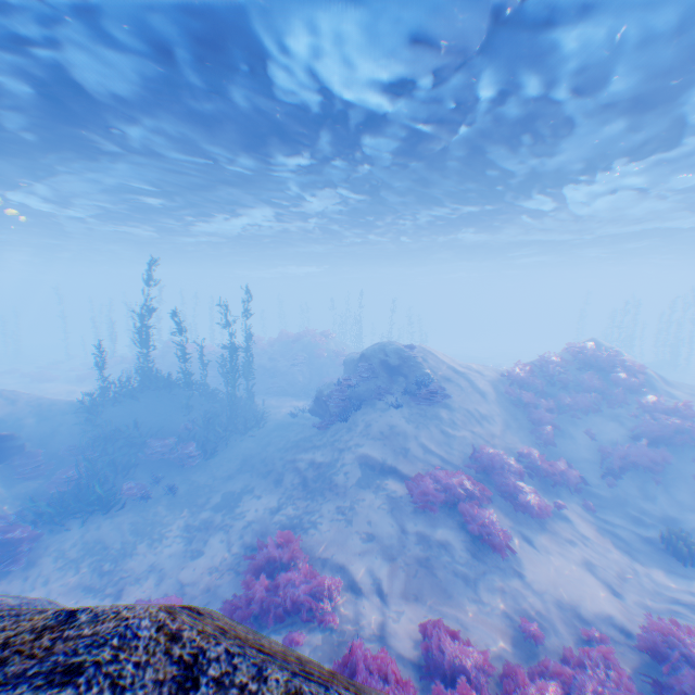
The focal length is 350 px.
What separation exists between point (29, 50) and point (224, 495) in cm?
1405

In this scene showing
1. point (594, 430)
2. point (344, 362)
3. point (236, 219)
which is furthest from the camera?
point (236, 219)

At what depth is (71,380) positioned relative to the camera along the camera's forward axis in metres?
30.1

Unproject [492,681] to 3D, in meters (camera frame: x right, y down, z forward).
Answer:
(2.61, 6.00, 6.25)

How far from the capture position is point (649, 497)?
12.2 metres

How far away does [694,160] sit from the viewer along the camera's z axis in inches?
587

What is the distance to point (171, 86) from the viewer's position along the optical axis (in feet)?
32.7

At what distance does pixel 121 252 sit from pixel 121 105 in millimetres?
35017

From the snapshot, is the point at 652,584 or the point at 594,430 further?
the point at 594,430

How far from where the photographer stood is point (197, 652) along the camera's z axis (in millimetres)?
1085

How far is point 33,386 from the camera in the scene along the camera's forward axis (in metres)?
27.5

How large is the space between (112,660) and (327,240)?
33677mm

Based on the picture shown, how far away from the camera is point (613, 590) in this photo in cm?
886

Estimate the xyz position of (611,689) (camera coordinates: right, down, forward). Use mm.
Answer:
(4488, 5797, 5898)

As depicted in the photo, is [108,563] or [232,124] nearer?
[108,563]

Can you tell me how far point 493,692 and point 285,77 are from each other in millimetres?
14540

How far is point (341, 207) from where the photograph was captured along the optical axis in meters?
22.1

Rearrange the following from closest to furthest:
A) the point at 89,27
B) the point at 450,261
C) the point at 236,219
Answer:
1. the point at 89,27
2. the point at 236,219
3. the point at 450,261

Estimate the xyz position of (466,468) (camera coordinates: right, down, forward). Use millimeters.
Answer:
(4170, 4247, 12188)

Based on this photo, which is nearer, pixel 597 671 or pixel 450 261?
pixel 597 671

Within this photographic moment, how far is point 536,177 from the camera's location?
1691 centimetres

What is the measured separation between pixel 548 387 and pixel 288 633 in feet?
50.4

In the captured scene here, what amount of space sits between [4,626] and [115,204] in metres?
26.1
